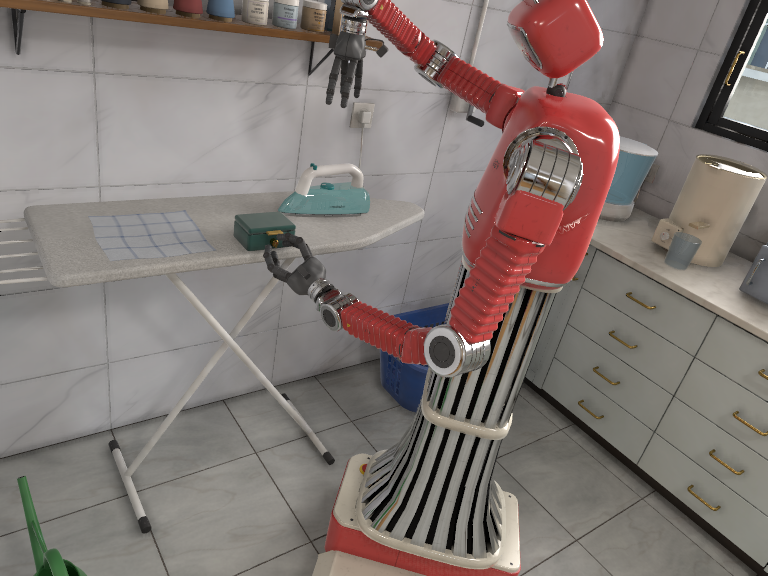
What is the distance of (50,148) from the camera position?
1491 mm

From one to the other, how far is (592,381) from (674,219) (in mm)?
693

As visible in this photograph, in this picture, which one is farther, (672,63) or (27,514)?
(672,63)

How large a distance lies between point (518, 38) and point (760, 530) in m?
1.779

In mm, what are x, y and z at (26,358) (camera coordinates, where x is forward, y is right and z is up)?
(1727, -1048, -207)

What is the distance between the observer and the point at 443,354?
1084 mm

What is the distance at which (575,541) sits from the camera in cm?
197.9

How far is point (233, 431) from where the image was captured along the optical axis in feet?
6.963

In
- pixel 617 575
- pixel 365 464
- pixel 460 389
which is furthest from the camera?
pixel 617 575

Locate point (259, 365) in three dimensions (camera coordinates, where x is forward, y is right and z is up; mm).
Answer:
(2275, -481, -299)

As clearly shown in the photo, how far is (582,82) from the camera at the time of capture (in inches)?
100.02

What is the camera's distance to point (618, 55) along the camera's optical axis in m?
2.589

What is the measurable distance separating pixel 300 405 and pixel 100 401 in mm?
714

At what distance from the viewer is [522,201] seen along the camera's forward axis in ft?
3.101

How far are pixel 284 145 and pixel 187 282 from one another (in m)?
0.542

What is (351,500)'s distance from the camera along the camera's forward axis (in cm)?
165.1

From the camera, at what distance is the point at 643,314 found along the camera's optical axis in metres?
2.122

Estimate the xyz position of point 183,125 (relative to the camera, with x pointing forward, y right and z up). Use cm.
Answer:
(165.4, -56.3, 45.6)

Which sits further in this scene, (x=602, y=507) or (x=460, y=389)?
(x=602, y=507)

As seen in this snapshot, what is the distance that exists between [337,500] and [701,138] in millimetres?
2037

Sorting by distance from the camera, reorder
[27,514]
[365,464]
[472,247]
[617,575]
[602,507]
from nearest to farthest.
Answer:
[472,247]
[27,514]
[365,464]
[617,575]
[602,507]

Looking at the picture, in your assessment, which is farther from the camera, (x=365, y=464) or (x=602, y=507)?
(x=602, y=507)

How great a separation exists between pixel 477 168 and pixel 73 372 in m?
1.660
